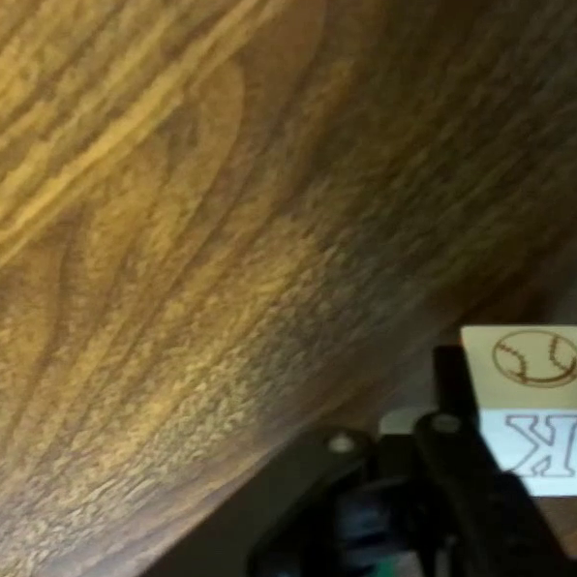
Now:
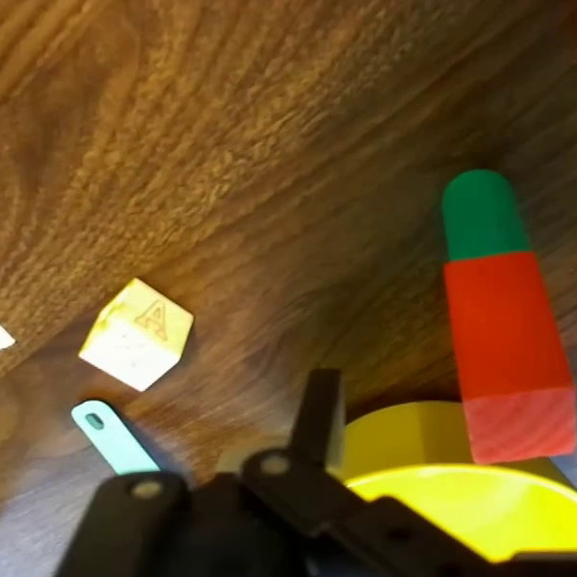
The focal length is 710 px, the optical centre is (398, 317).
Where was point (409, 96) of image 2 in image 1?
[250, 461]
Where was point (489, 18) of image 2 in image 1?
[331, 387]
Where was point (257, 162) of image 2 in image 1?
[77, 528]
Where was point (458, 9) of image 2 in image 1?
[292, 379]
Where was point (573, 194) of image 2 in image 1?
hidden
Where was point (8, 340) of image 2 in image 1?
out of view
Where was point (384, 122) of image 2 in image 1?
[224, 487]
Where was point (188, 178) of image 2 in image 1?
out of view
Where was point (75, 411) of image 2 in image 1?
out of view
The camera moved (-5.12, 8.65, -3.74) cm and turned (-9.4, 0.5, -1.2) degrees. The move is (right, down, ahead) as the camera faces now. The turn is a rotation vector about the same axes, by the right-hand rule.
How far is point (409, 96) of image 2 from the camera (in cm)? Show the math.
Same point in image 1: (250, 461)
Lens distortion: small
Corrected for the turn = (250, 461) rotated by (9.4, -0.5, 1.2) degrees = (245, 340)
Disparity in y = 340 - 96 = 244 px
Pixels from centre = 340 - 317 = 23 px
Depth = (focal length * move down - pixels from centre * move ahead) / disparity = (710 * 8.65 - 23 * (-3.74)) / 244 = (6141.5 - (-86.02)) / 244 = 6227.52 / 244 = 25.5 cm
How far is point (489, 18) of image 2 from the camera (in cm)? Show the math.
Same point in image 1: (331, 387)
Lens distortion: small
Corrected for the turn = (331, 387) rotated by (9.4, -0.5, 1.2) degrees = (325, 269)
Disparity in y = 269 - 18 = 251 px
Pixels from centre = 269 - 317 = -48 px
Depth = (focal length * move down - pixels from centre * move ahead) / disparity = (710 * 8.65 - (-48) * (-3.74)) / 251 = (6141.5 - 179.52) / 251 = 5961.98 / 251 = 23.8 cm
